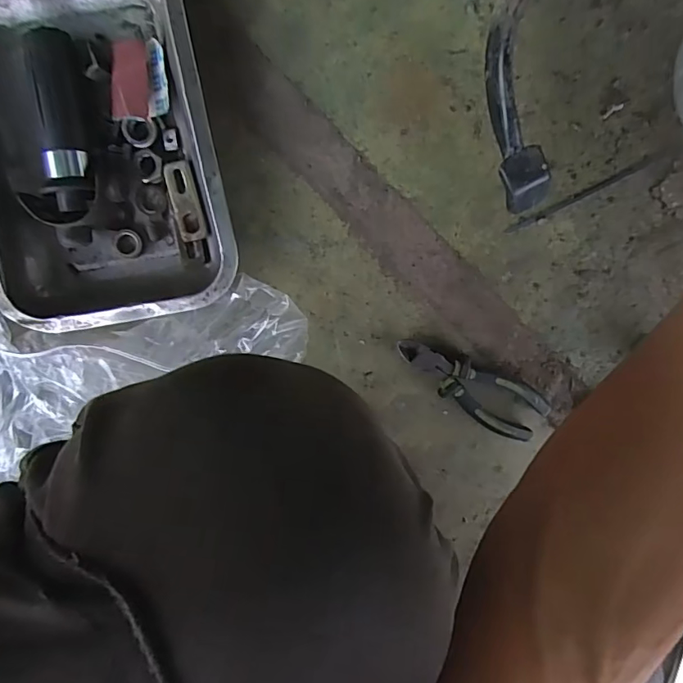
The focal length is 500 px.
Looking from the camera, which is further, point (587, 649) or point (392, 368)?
point (392, 368)

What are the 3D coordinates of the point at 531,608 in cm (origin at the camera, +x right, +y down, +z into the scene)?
(6.7, 9.4, 17.6)

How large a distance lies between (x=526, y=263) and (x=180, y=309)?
30.1 cm

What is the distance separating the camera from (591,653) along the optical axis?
17.6cm

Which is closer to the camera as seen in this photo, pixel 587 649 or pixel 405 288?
pixel 587 649

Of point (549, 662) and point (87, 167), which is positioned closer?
point (549, 662)

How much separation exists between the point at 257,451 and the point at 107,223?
35.9cm

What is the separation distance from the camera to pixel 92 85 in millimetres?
379

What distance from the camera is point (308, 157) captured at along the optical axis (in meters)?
0.42

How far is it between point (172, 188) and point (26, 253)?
126 mm

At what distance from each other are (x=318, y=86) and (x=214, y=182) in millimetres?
123

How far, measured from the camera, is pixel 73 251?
1.354ft

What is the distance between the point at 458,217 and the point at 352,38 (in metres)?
0.17

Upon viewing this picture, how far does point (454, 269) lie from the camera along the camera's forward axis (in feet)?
1.45

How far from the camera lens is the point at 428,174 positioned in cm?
42.4

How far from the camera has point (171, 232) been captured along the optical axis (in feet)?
1.36

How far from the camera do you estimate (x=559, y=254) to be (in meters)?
0.44

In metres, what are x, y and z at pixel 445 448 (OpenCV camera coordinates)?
(0.097, 0.099, 0.464)

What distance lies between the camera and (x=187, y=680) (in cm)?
8.6

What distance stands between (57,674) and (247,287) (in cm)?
35.4

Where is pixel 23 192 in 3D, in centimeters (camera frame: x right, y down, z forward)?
(-25.0, -11.7, 39.2)
